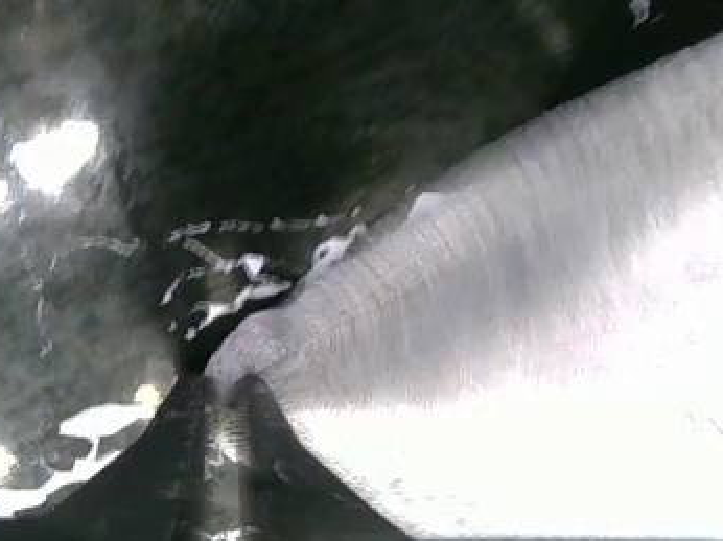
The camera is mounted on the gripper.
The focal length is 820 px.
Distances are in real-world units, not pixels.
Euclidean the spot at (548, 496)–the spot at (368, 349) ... 54 mm
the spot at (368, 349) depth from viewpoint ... 142 mm
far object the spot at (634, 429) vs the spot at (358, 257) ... The spot at (634, 429)
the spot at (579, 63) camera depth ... 125 mm
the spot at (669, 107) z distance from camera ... 128 mm
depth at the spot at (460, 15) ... 118 mm
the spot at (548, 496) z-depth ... 168 mm
